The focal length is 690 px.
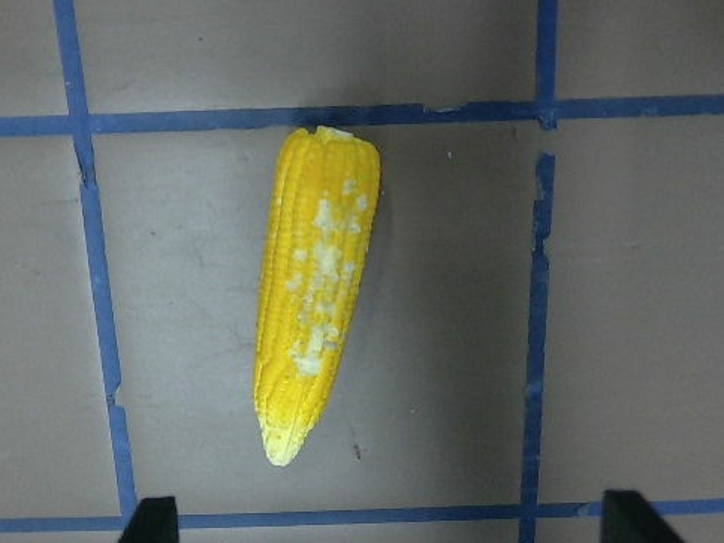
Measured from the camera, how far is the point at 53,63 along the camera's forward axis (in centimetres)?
32.0

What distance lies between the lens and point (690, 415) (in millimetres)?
394

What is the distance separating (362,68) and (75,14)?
136 millimetres

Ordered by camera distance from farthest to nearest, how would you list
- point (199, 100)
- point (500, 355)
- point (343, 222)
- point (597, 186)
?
point (500, 355)
point (597, 186)
point (199, 100)
point (343, 222)

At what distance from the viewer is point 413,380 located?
38.0 centimetres

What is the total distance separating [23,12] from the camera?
31.2cm

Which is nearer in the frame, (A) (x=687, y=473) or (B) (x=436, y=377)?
(B) (x=436, y=377)

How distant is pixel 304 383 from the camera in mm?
330

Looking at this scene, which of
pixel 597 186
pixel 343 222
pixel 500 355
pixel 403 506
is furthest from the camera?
pixel 403 506

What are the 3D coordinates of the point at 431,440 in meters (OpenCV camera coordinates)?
(0.039, 0.095, 0.391)

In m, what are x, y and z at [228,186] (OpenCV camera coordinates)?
(-0.067, -0.043, 0.342)

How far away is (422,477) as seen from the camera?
15.68 inches

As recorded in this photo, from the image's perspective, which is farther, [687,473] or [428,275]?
[687,473]

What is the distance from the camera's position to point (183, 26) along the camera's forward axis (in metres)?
0.32

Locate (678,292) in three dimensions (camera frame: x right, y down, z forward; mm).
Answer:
(166, 11, 371)

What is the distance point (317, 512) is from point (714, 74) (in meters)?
0.31

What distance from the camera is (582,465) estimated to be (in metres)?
0.40

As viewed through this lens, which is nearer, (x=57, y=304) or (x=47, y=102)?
(x=47, y=102)

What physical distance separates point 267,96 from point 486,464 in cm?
23.6

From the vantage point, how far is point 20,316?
357 millimetres

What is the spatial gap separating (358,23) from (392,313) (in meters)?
0.15

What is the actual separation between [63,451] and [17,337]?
0.232 ft

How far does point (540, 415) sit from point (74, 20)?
1.030ft
